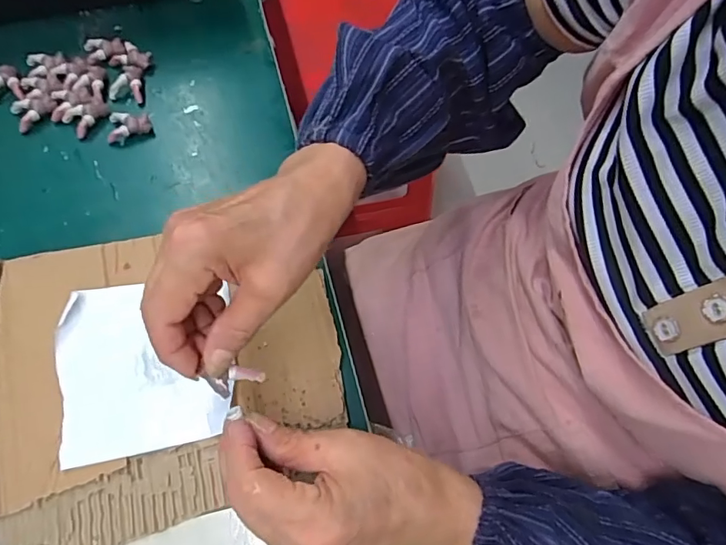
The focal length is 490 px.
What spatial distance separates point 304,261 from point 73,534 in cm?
22.4

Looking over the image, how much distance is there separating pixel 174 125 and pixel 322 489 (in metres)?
0.34

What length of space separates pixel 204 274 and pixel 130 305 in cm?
14.8

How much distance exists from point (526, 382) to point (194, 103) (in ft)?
1.22

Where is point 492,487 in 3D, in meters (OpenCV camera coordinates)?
(0.072, 0.119, 0.271)

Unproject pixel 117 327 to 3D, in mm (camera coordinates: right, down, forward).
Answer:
(-175, 39, 348)

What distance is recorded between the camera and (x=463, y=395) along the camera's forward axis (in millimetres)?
425

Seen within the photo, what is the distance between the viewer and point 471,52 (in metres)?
0.34

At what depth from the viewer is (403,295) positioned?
0.48 meters

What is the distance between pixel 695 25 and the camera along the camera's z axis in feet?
0.68

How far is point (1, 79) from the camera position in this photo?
0.43 m

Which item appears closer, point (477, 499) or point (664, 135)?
point (664, 135)

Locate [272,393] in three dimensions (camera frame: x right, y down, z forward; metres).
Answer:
(-0.062, 0.083, 0.336)

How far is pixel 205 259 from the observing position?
0.24m

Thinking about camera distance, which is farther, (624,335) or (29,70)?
(29,70)

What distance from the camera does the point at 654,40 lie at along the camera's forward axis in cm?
22.5

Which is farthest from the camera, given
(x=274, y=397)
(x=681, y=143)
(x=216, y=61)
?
(x=216, y=61)

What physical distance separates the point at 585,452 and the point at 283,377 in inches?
8.49

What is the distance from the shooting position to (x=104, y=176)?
409mm

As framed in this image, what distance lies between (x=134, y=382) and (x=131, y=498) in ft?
0.24

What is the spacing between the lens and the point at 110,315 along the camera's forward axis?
0.35 metres

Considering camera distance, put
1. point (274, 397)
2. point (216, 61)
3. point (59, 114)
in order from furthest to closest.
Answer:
point (216, 61)
point (59, 114)
point (274, 397)

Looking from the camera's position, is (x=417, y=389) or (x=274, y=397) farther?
(x=417, y=389)
